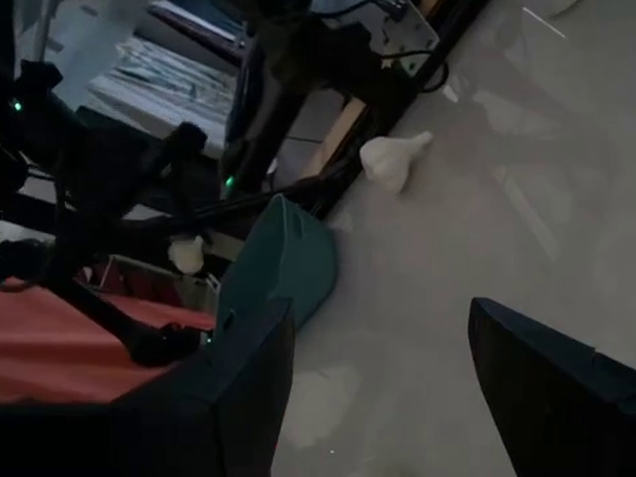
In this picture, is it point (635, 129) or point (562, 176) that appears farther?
point (562, 176)

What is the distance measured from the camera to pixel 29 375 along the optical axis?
1.908 metres

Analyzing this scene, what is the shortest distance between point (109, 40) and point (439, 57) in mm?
4337

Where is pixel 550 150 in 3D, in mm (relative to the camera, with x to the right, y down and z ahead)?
(165, -63, 295)

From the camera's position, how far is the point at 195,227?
1.975 feet

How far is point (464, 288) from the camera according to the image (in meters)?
0.327

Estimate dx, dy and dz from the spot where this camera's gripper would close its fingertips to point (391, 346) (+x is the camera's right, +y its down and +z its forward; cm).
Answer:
(4.9, 7.7, 27.4)

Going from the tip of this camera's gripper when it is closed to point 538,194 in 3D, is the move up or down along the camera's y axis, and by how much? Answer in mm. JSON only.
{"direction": "up", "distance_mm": 50}

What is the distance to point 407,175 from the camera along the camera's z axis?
45.5 cm

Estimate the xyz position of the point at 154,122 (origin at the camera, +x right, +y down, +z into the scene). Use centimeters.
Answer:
(-132.7, -94.4, 360.2)

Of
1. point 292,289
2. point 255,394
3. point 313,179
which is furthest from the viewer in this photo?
point 313,179

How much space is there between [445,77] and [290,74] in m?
0.164

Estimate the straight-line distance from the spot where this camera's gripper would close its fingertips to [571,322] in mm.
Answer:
188

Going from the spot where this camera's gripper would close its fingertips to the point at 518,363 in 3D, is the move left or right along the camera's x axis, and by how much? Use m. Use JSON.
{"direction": "right", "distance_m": 0.020}

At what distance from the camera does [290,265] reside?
0.480 meters

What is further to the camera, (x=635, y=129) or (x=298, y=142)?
(x=298, y=142)

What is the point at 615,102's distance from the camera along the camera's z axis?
10.30 inches

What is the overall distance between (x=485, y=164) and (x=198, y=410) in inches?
13.53

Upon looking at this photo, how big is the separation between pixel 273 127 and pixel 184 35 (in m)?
4.224

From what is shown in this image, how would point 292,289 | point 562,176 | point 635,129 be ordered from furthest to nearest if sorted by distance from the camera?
1. point 292,289
2. point 562,176
3. point 635,129

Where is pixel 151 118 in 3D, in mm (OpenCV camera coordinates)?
(-1348, -976, 3602)

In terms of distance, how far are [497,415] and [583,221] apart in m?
0.214

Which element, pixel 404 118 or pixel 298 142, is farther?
pixel 298 142

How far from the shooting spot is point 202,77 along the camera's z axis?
4.090 meters

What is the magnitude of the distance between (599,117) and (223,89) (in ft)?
13.723

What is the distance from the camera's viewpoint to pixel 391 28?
546mm

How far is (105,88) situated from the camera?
142.78 inches
